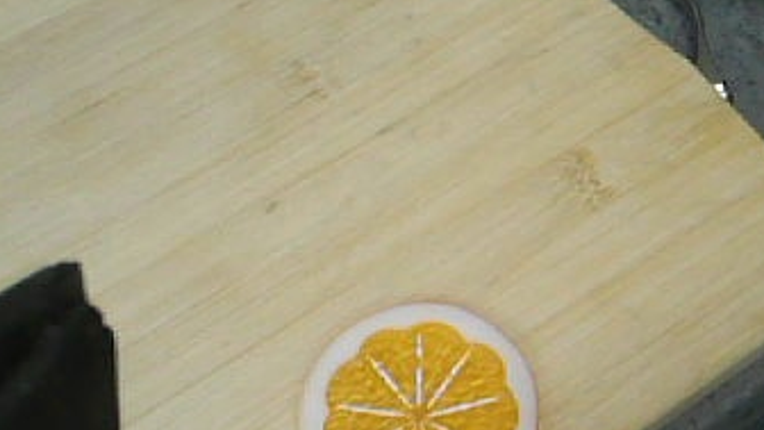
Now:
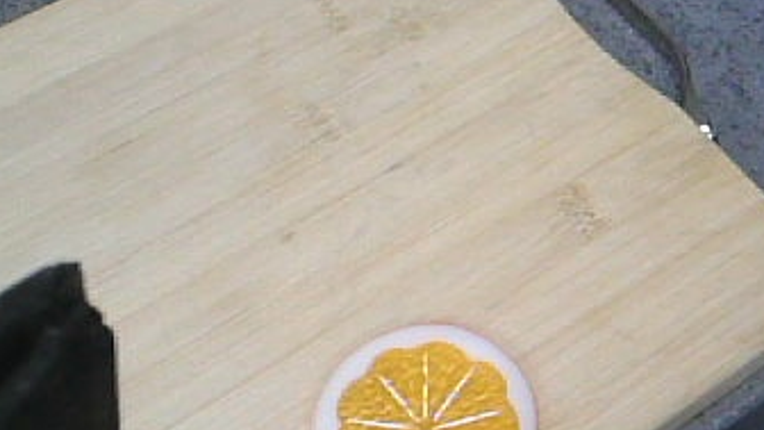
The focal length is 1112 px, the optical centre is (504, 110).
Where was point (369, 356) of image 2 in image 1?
[359, 337]
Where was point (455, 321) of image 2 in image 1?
[451, 300]
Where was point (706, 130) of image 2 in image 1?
[720, 89]
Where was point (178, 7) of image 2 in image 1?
out of view
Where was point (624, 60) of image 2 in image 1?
[632, 10]
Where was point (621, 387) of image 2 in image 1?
[628, 371]
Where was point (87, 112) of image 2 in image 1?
[56, 67]
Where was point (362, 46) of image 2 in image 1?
out of view
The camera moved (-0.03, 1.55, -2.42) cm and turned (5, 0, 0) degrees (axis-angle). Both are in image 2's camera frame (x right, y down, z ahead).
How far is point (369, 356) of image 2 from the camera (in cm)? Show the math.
Same point in image 1: (359, 337)
Lens distortion: small
With the camera's turn undone = (359, 337) rotated by (-5, 0, 0) degrees = (356, 440)
Disparity in y = 440 - 356 = 84 px
Pixels from centre = 440 - 110 = 330 px
Depth = (focal length * move down - pixels from centre * move ahead) / disparity = (1112 * 1.55 - 330 * (-2.42)) / 84 = (1723.6 - (-798.6)) / 84 = 2522.2 / 84 = 30.0 cm
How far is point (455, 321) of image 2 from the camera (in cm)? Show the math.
Same point in image 1: (451, 300)
Lens distortion: small
With the camera's turn undone = (451, 300) rotated by (-5, 0, 0) degrees = (450, 402)
Disparity in y = 402 - 321 = 81 px
Pixels from centre = 402 - 110 = 292 px
Depth = (focal length * move down - pixels from centre * move ahead) / disparity = (1112 * 1.55 - 292 * (-2.42)) / 81 = (1723.6 - (-706.64)) / 81 = 2430.24 / 81 = 30.0 cm
